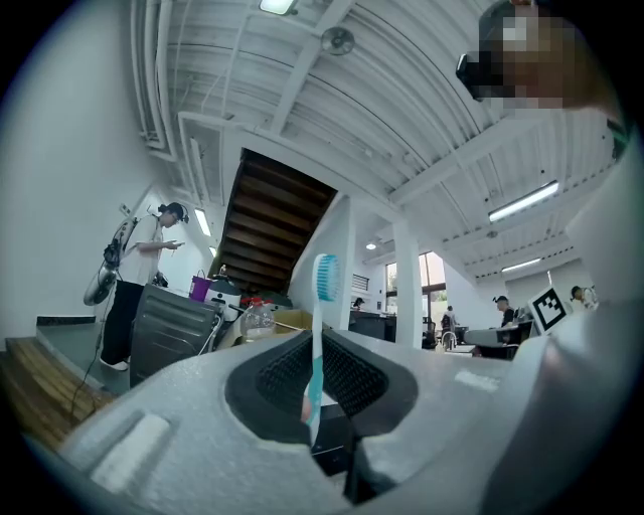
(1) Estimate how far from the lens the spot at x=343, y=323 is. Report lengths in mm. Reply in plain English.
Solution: The depth of the spot at x=343, y=323 is 1312mm.
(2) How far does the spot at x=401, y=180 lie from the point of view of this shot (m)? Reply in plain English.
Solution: The spot at x=401, y=180 lies at roughly 1.761m from the camera.
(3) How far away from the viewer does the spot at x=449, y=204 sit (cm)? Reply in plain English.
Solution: From the lens, the spot at x=449, y=204 is about 189.6cm away.
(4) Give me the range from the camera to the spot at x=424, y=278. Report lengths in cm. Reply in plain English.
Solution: The range from the camera to the spot at x=424, y=278 is 655.5cm.
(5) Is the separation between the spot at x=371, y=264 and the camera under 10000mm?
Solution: yes
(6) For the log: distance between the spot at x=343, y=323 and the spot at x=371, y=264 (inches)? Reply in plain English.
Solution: Going straight from the spot at x=343, y=323 to the spot at x=371, y=264 covers 241.8in.
